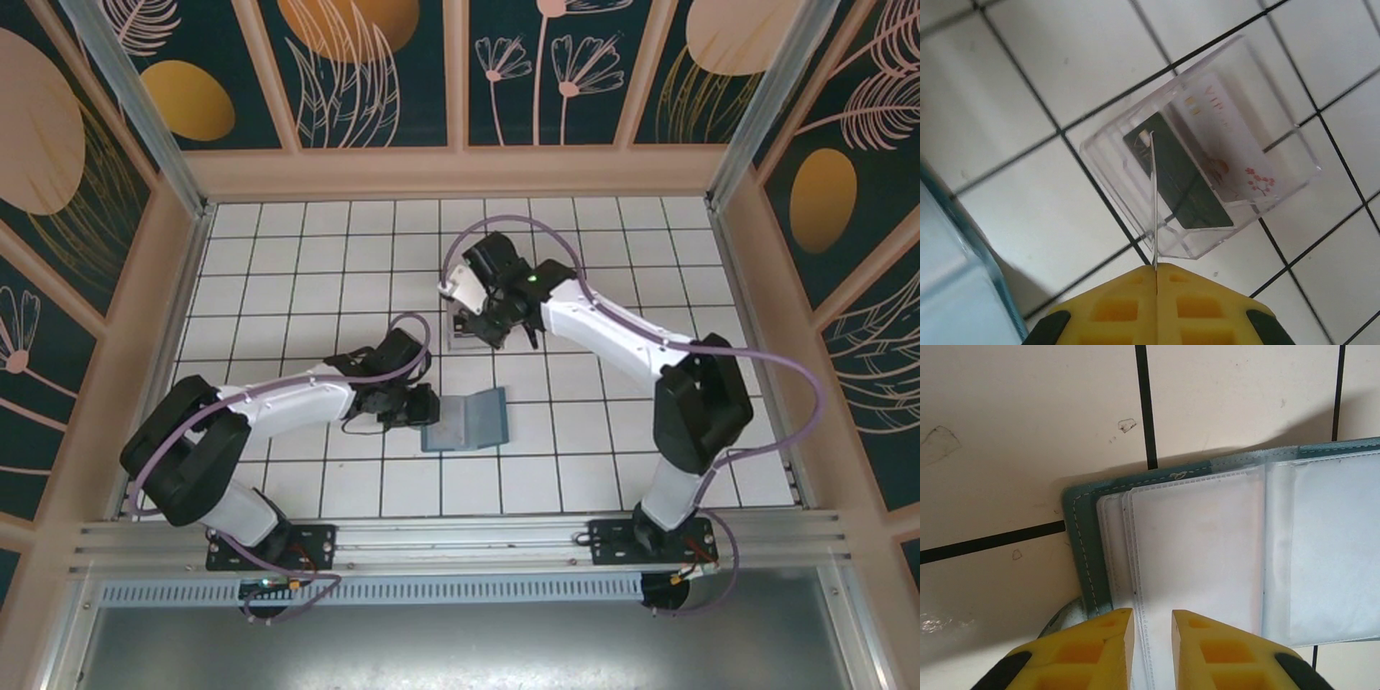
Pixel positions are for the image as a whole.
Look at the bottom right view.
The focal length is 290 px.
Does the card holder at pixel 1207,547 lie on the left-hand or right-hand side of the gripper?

Right

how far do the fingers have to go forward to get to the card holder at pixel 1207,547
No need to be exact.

3 cm

